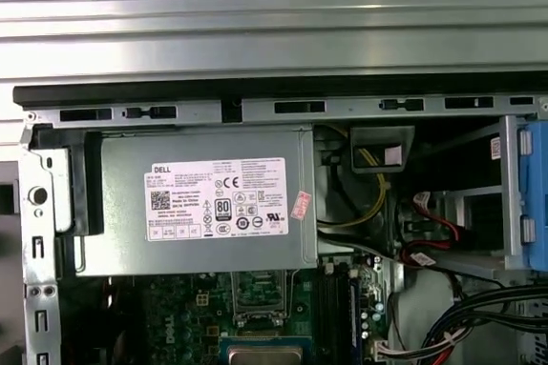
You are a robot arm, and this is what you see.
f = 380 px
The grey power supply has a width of 8 cm.
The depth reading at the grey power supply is 21 cm.
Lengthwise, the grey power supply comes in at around 11 cm.
